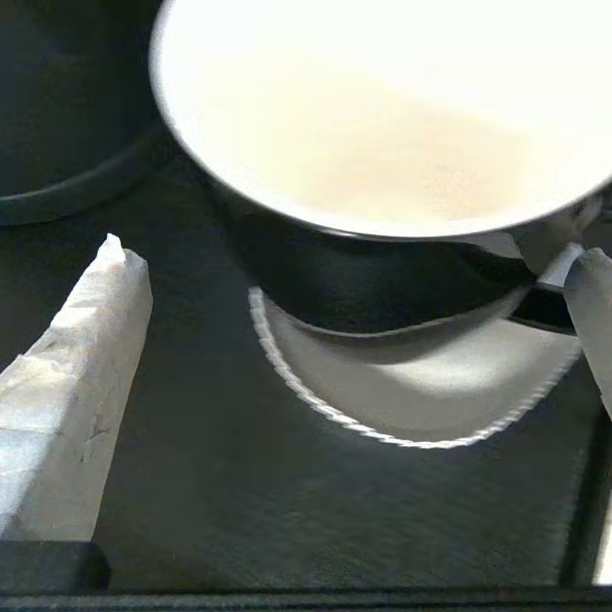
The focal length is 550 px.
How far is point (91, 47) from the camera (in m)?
0.16
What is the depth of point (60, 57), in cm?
15.3
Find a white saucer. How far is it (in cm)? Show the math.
Position in the image: (424, 388)
Edge pixels: (271, 363), (553, 384)
Span in pixels = sqrt((553 - 271)^2 + (384 - 363)^2) = 283 px
True span: about 8.6 cm
Depth = focal length * true span / span in pixels = 550 * 8.6 / 283 = 16.7 cm
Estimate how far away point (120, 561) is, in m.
0.16
